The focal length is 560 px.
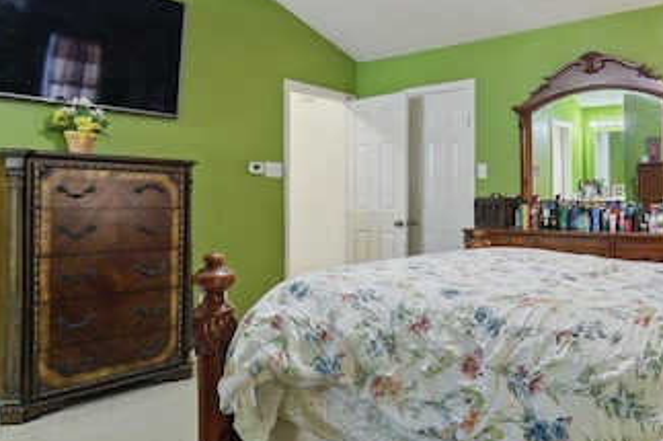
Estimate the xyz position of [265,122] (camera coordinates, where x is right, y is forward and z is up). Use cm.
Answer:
(-50, 467, 81)

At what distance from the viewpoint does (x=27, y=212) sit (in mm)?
3036

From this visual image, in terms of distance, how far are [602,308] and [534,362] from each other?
199mm

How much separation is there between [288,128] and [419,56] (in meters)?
1.35

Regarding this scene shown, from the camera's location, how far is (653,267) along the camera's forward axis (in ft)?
6.75

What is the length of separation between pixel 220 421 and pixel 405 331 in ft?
2.37

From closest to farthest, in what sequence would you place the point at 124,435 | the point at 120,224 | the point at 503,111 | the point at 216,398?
the point at 216,398
the point at 124,435
the point at 120,224
the point at 503,111

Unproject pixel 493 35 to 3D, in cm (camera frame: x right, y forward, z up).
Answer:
(135, 446, 153)

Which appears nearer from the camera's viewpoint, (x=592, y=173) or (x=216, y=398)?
(x=216, y=398)

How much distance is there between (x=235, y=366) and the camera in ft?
5.37

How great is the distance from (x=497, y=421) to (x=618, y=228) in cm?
306

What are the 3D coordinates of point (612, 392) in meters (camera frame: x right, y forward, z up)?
(0.54, 1.02, -0.33)

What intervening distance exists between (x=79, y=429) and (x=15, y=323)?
0.62m

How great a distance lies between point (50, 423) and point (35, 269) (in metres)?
0.76

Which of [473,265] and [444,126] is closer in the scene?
[473,265]

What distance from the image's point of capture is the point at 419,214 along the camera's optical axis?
5021 mm

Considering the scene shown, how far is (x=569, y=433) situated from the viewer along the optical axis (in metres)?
1.08

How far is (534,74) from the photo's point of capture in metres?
4.23

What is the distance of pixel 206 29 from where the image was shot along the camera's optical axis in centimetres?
427

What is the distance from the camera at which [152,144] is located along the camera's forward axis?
4015 mm

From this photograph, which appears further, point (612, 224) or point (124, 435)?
point (612, 224)

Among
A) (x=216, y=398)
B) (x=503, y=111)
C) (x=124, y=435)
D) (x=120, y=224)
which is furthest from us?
(x=503, y=111)

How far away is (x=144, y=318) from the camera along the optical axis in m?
3.47
